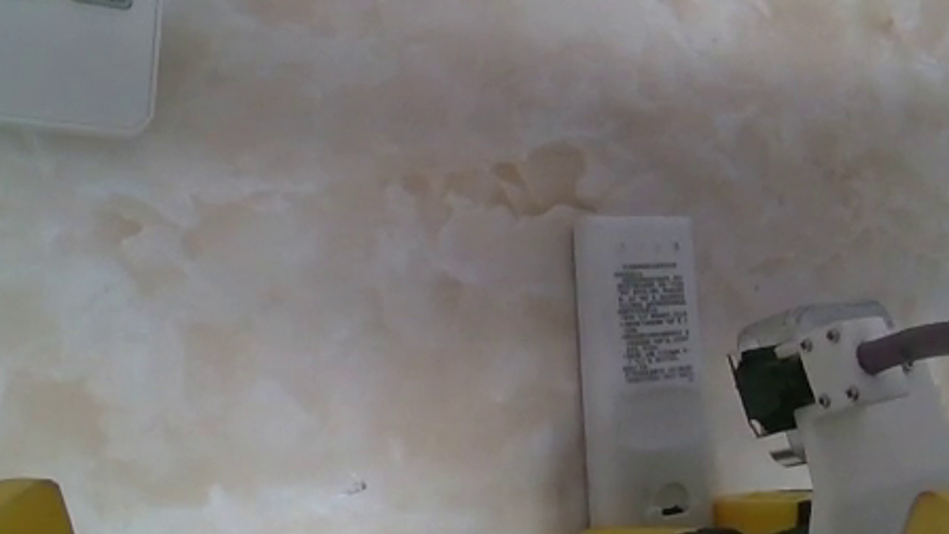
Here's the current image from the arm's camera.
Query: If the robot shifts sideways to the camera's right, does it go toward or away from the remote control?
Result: Toward.
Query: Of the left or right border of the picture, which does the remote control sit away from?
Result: Left.
